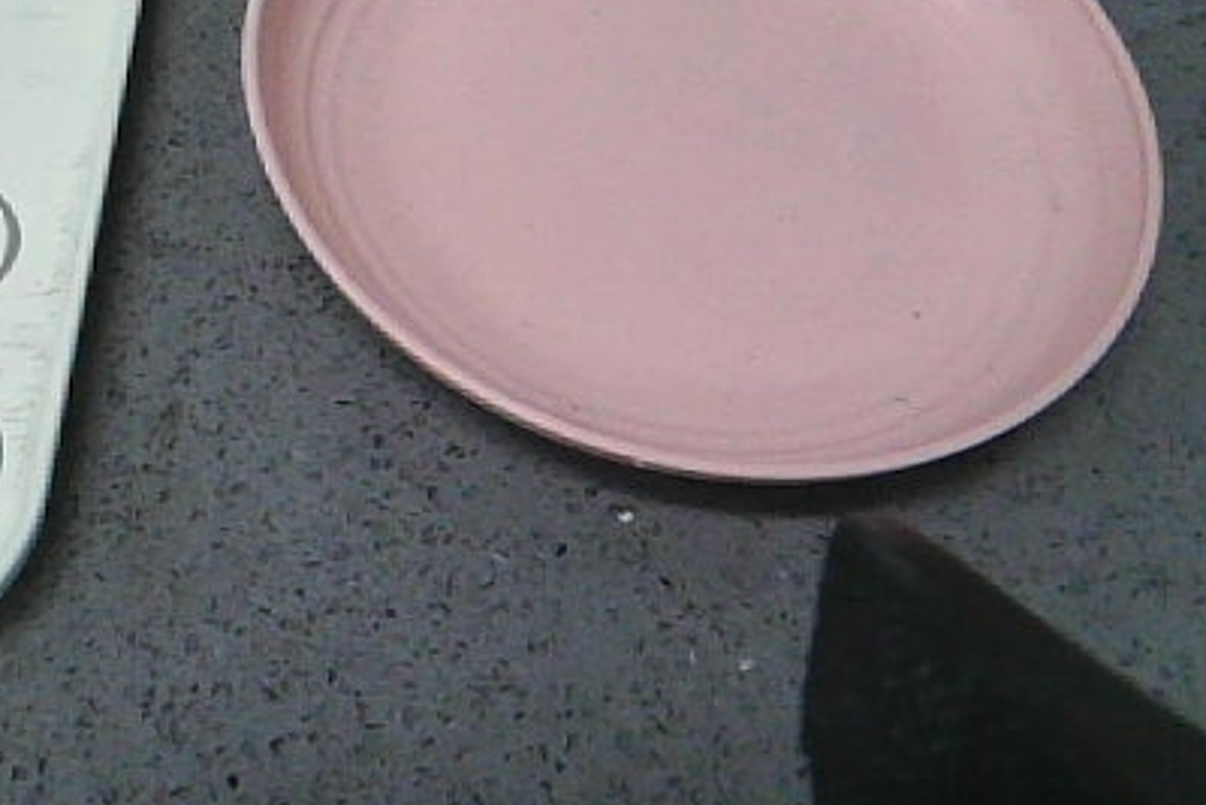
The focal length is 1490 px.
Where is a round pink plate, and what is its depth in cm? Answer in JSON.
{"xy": [691, 116], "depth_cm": 34.8}
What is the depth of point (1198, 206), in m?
0.352
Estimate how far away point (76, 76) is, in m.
0.339
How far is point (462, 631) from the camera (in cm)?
27.8
